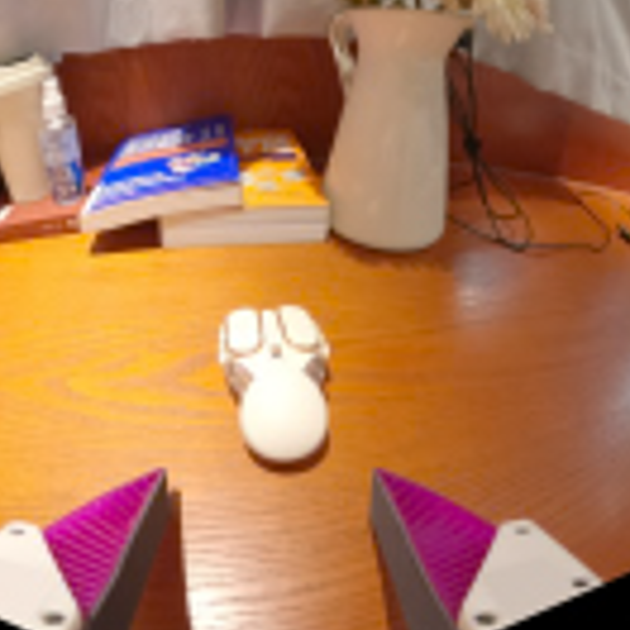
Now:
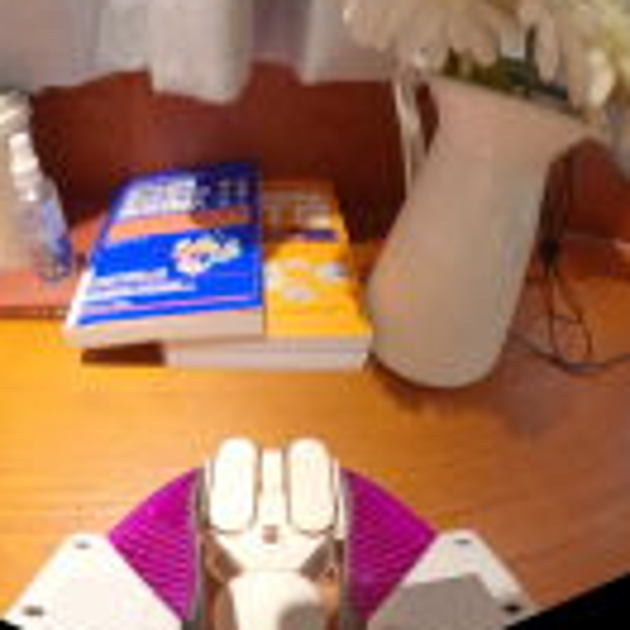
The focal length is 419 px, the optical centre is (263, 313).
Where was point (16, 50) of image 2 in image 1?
[47, 23]
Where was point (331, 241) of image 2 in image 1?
[293, 159]
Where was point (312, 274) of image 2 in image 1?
[278, 176]
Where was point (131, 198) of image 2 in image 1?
[131, 144]
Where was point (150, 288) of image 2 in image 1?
[150, 182]
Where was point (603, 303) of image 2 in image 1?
[547, 213]
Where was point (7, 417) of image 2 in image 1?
[21, 297]
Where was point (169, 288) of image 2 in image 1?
[165, 180]
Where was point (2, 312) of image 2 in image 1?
[19, 230]
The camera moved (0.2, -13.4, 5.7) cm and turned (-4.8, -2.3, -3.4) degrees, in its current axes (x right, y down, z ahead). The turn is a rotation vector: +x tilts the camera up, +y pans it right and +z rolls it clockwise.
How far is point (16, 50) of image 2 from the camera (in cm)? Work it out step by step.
Same point in image 1: (47, 23)
Lens distortion: too large to triangulate
Estimated depth ≈ 23.8 cm
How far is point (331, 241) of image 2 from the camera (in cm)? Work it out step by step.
Same point in image 1: (293, 159)
Lens distortion: too large to triangulate
Estimated depth ≈ 35.1 cm
